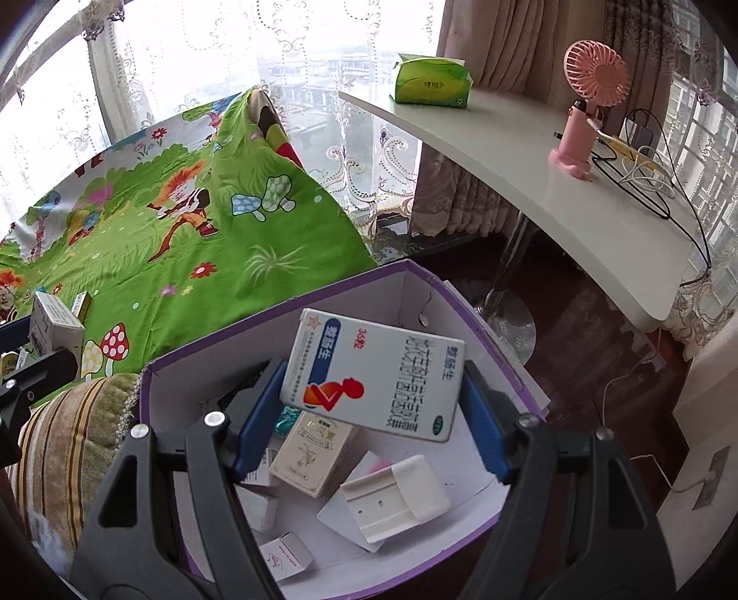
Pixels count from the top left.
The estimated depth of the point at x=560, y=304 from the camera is 105.3 cm.
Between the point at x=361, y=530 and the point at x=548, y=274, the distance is 131.7 cm.
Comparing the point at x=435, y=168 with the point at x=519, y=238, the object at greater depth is the point at x=435, y=168.
